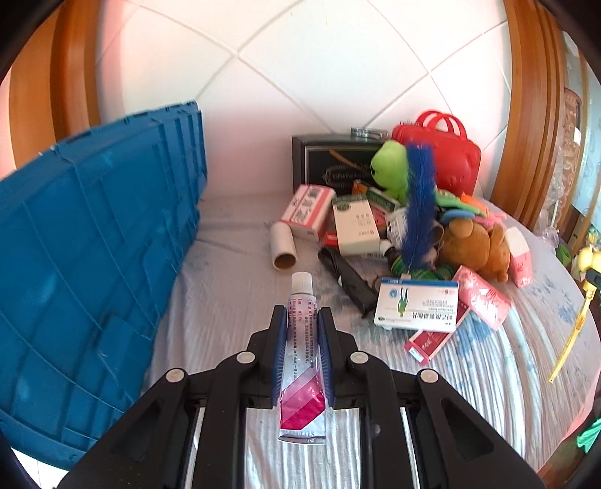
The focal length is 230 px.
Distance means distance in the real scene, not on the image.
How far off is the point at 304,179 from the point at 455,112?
2.112 ft

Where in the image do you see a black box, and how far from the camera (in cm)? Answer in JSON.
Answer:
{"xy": [327, 169], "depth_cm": 53.9}

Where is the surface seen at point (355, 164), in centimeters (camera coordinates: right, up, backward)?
(13.9, 22.4, -53.6)

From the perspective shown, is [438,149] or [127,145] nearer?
[127,145]

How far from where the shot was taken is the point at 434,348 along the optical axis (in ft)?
0.842

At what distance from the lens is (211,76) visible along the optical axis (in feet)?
1.470

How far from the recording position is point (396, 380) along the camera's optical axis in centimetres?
6.7

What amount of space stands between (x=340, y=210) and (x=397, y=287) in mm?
203

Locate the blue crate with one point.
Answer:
[86, 263]

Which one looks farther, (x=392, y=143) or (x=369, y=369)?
(x=392, y=143)

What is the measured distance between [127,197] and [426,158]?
51.5 cm

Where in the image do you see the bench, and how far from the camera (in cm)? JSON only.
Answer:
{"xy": [233, 286], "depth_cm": 39.0}

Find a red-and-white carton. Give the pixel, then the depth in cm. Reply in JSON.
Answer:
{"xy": [428, 344], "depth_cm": 26.1}

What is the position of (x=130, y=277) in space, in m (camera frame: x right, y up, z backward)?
(-0.181, -0.025, -0.198)

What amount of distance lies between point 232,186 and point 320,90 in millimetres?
388

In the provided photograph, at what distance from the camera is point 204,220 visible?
0.565 metres

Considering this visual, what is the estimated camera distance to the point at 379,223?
470 millimetres

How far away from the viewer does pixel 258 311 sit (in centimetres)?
34.8

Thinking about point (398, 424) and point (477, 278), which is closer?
point (398, 424)

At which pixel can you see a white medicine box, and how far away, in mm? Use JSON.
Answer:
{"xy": [417, 305], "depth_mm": 287}

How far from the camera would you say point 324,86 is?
0.516 metres

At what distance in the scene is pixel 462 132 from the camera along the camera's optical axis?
49.4 cm

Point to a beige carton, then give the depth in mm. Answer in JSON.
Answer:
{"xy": [355, 226], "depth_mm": 417}
